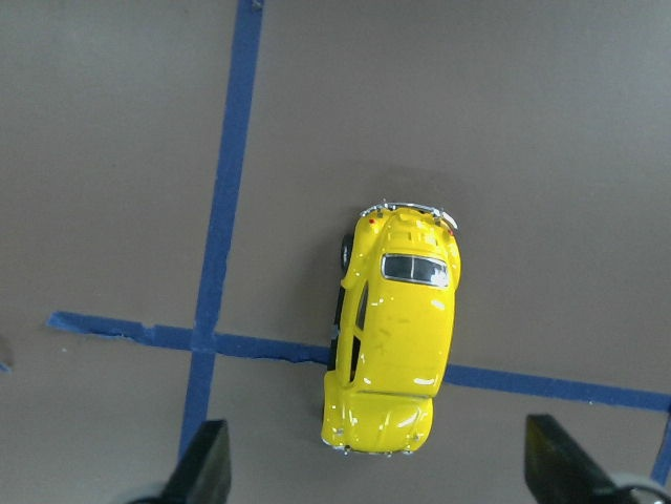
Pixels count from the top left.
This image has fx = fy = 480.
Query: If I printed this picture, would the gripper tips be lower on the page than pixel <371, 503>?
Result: no
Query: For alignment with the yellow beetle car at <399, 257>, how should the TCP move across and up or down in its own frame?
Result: right 12 mm, then up 54 mm
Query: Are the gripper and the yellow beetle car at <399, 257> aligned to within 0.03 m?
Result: no
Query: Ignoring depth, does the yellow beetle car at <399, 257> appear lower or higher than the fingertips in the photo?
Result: higher
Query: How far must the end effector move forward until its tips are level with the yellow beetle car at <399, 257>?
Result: approximately 31 mm
